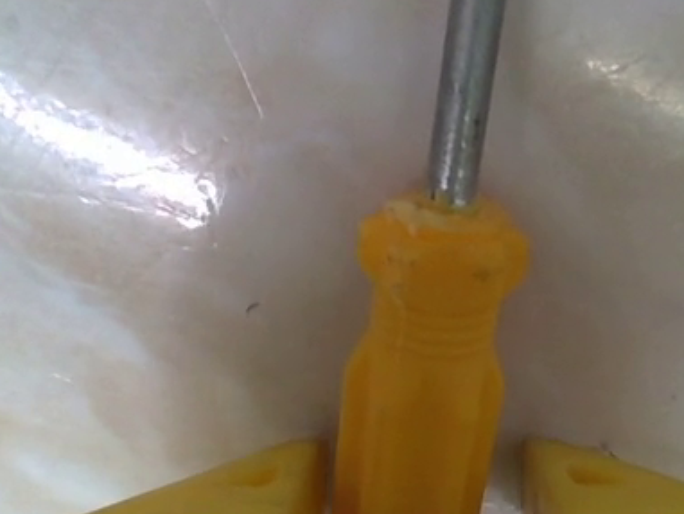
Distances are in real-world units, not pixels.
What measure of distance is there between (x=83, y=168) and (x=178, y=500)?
38mm

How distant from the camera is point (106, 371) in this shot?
0.09 metres

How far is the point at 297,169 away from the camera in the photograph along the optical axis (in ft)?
0.26

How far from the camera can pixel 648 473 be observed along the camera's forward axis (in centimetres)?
7.7

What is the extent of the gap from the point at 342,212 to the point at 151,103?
0.02m

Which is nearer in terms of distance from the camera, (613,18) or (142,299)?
(613,18)

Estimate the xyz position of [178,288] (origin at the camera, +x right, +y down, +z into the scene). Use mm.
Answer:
(-19, 4, 87)

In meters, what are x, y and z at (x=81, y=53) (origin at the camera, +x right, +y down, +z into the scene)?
(-0.027, -0.022, 0.077)

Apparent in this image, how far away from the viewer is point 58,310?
0.09 metres

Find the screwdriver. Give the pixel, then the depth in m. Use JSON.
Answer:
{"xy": [422, 362], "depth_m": 0.074}

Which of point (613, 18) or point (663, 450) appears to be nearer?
point (613, 18)

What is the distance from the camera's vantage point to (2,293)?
90 mm

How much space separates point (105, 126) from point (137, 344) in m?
0.03

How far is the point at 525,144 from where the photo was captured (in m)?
0.07

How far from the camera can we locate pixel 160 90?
7.7 cm

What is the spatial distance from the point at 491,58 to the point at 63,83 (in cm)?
4.6

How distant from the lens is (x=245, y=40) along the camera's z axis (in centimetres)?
7.4

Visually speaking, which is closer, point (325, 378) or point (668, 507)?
point (668, 507)
